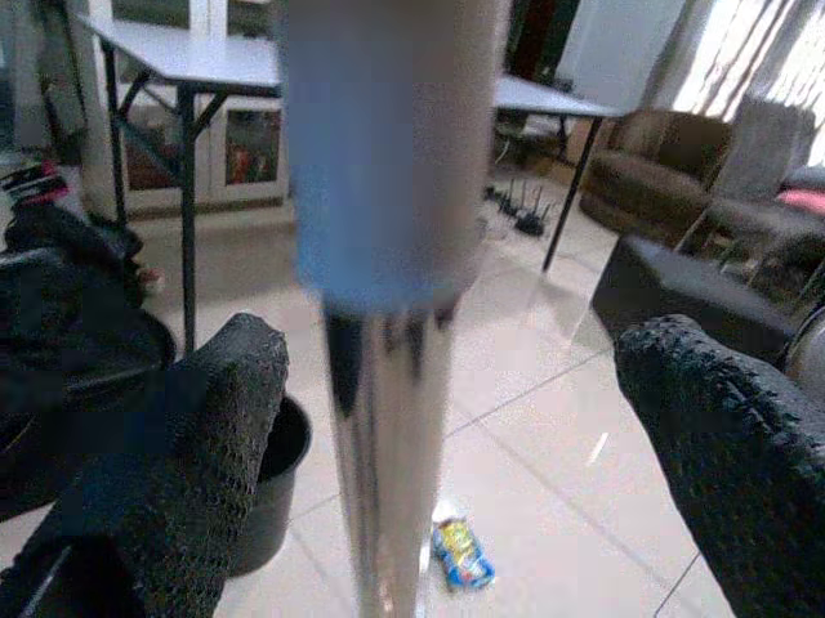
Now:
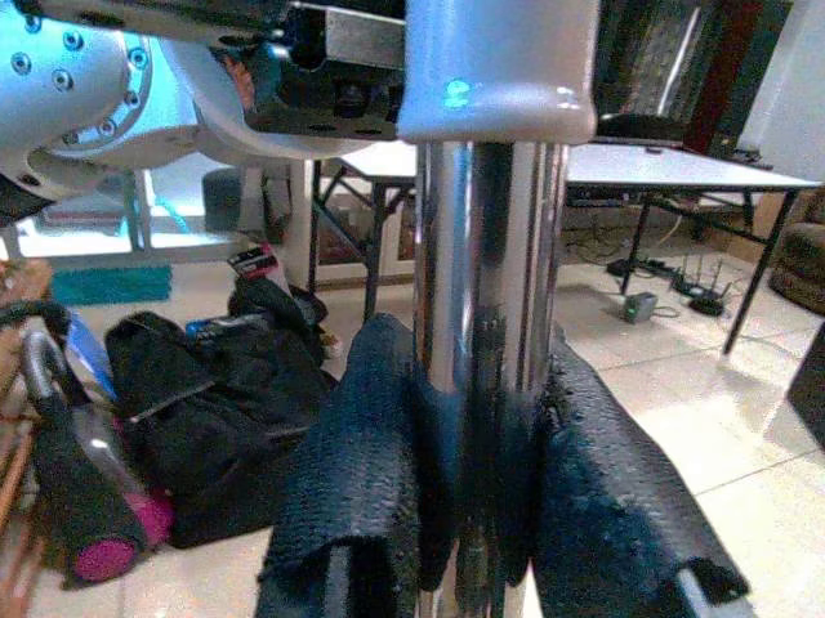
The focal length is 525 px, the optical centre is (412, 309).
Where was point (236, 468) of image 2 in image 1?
[30, 429]
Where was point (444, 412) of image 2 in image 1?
moved
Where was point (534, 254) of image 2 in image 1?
moved
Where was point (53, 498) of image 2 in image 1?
out of view
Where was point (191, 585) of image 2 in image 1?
out of view
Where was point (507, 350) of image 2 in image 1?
moved
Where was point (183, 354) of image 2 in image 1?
out of view
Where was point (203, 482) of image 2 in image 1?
out of view
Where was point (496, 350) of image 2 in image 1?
moved
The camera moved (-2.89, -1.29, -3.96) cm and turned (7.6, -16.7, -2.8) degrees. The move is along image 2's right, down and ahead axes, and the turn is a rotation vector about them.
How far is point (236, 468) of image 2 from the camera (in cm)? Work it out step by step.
Match in image 1: (30, 429)
Lens distortion: small
With the camera's turn undone = (30, 429) rotated by (-7.6, 16.7, 2.8) degrees = (213, 468)
Shift in x = 213 − 236 = -23 px
Pixels from centre = 213 − 412 = -199 px
Depth = (focal length × move right − pixels from centre × move ahead) ÷ shift = (525 × (-2.89) − (-199) × (-3.96)) ÷ (-23) = (-1517.25 − 788.04) ÷ (-23) = -2305.29 ÷ (-23) = 100.2 cm
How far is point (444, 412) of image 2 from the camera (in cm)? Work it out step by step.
Match in image 1: it moved, so can't triangulate
Depth by eye ≈ 6.6 cm
